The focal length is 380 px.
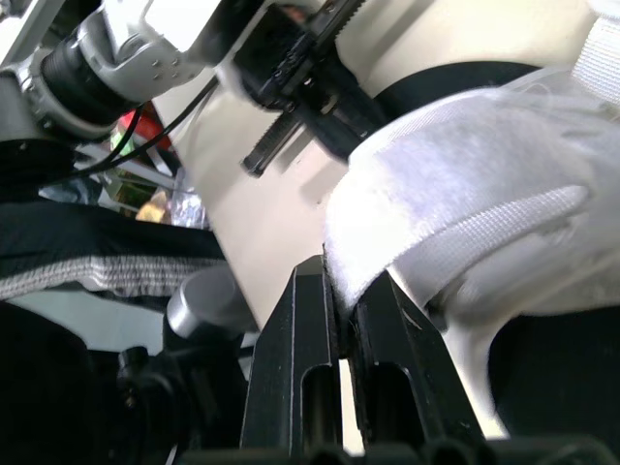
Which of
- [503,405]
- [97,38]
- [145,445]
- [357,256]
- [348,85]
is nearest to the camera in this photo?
[357,256]

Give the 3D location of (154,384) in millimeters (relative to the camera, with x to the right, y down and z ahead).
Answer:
(-136, 132, 333)

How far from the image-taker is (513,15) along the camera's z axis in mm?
194

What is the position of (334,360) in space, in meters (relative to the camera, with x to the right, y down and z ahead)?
(0.004, 0.021, 0.064)

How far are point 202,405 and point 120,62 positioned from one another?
28.1 cm

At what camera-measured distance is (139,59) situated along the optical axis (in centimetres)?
22.8

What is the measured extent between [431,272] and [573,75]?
11.5 centimetres

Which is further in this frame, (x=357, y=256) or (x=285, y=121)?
(x=285, y=121)

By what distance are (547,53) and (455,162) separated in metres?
0.158

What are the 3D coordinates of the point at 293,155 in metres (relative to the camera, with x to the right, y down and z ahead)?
(-0.011, -0.054, 0.261)

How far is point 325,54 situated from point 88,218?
562 mm

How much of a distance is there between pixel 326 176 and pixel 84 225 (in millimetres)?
513

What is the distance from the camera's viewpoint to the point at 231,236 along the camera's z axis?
27.7 cm

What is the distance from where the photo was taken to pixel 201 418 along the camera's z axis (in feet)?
1.086

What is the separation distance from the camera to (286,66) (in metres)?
0.173

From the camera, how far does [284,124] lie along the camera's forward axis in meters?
0.220

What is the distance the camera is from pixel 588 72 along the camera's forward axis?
5.78 inches

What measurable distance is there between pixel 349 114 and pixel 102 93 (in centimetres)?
17.8

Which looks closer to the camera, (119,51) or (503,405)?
(503,405)

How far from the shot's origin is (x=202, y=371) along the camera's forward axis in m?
0.369

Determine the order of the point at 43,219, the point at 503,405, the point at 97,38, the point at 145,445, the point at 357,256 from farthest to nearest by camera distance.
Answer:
the point at 43,219 > the point at 145,445 > the point at 97,38 > the point at 503,405 > the point at 357,256

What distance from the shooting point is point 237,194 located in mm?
284

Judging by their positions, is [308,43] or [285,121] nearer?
[308,43]
